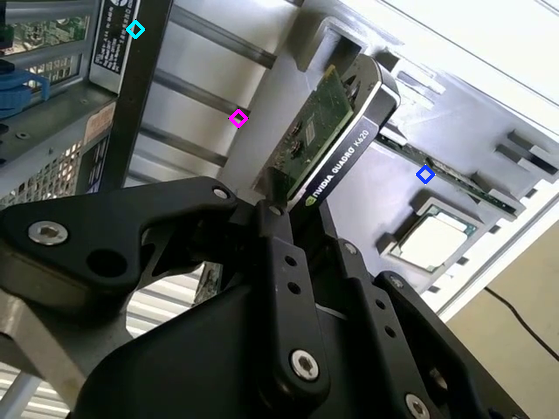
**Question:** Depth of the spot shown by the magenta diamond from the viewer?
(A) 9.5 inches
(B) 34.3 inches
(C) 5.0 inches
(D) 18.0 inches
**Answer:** A

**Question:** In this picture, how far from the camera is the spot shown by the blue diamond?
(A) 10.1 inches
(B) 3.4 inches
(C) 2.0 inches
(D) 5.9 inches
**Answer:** A

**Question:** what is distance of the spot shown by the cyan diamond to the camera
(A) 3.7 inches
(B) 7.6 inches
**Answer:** B

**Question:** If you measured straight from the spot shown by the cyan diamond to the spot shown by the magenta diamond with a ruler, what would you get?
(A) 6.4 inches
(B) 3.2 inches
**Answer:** B

